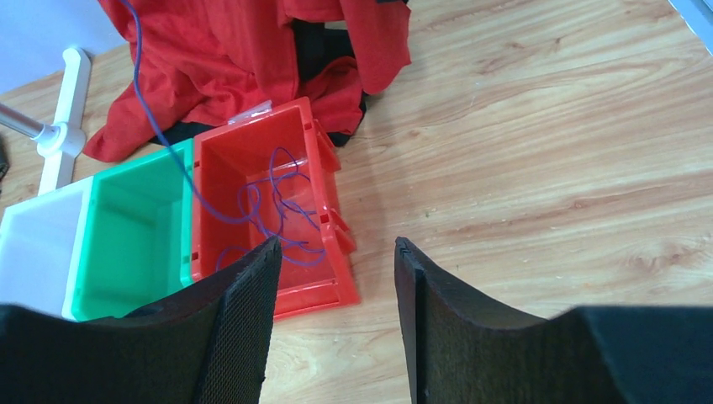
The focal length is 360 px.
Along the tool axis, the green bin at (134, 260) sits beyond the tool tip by 11.2 cm.
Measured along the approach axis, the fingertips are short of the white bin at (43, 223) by 16.1 cm.
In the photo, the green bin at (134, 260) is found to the left of the gripper.
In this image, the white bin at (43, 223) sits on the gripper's left.
